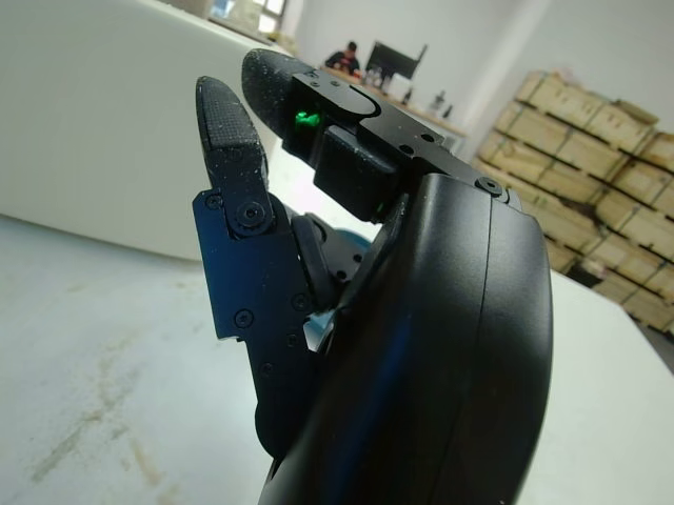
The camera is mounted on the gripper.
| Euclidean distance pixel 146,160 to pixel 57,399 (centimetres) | 9.9 |
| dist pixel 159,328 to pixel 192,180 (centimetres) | 7.0 |
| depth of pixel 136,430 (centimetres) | 10.3 |
